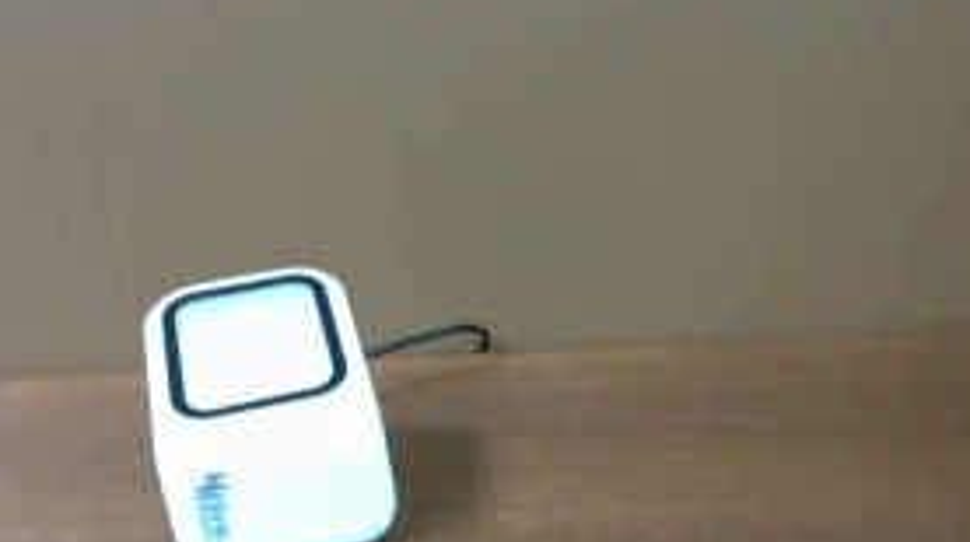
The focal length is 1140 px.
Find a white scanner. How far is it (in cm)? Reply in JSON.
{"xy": [271, 449], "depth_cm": 44.8}
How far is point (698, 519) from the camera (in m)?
0.472
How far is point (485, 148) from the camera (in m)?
0.587
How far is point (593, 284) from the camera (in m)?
0.617
